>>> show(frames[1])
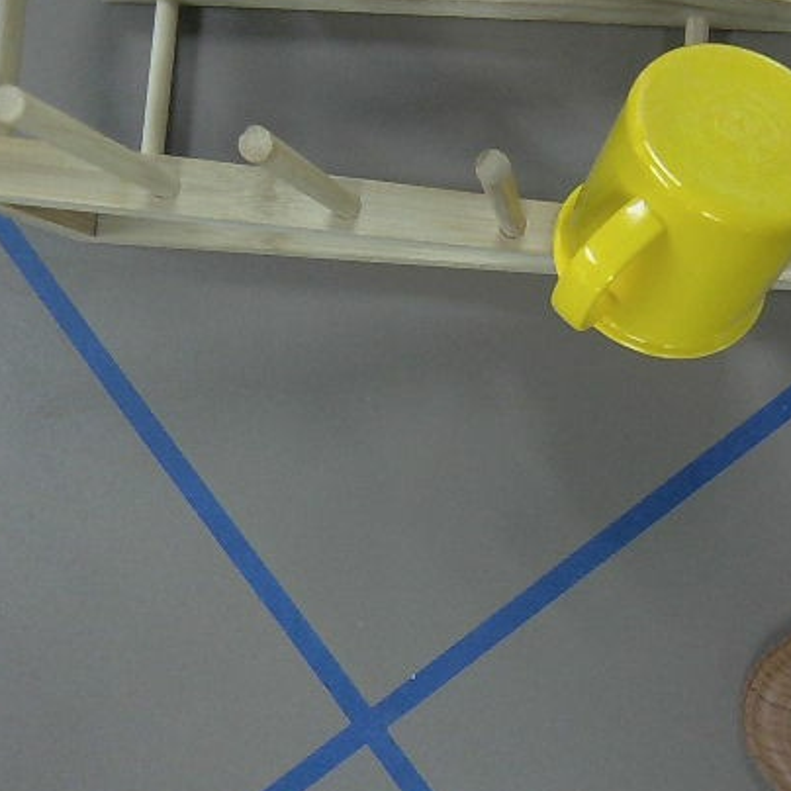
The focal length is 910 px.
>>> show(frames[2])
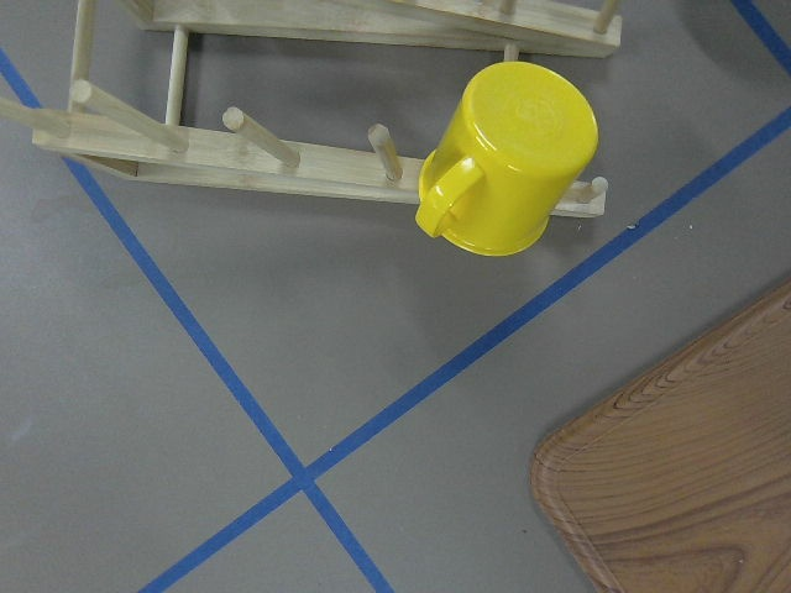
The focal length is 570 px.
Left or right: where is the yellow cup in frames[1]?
right

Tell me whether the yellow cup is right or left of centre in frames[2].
right

